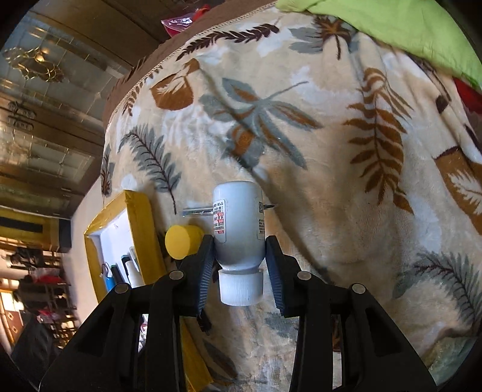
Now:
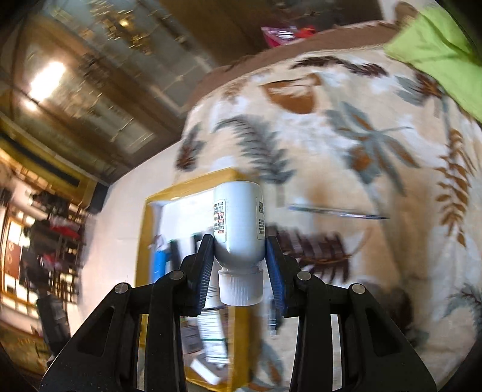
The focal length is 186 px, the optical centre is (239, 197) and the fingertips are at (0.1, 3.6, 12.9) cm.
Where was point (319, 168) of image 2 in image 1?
[199, 164]
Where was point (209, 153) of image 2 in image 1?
[117, 174]
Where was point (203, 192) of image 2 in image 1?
[119, 215]
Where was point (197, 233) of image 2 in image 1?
[125, 255]
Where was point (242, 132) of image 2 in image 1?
[136, 145]
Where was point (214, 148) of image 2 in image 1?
[120, 168]
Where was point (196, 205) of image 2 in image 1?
[118, 229]
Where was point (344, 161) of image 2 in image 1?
[222, 148]
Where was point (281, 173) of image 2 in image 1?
[170, 179]
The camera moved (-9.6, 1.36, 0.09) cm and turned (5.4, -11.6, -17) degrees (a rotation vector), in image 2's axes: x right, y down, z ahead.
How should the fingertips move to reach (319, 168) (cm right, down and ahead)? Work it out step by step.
Same point in image 1: (199, 164)
Lens distortion: too large to triangulate
Depth by eye ~ 21.9 cm
Right of the camera ~ 10.1 cm
Down from the camera ~ -3.7 cm
Offset = (right, down, depth) - fingertips = (10.1, -3.7, 21.9) - (0.1, 3.6, 12.9) = (10.0, -7.3, 9.0) cm
Between the fingers? no
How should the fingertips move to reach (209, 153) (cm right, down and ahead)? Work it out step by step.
Same point in image 1: (117, 174)
Lens distortion: too large to triangulate
Depth by eye ~ 35.3 cm
Right of the camera ~ -5.8 cm
Down from the camera ~ -8.6 cm
Offset = (right, down, depth) - fingertips = (-5.8, -8.6, 35.3) - (0.1, 3.6, 12.9) = (-5.9, -12.2, 22.4) cm
Between the fingers? no
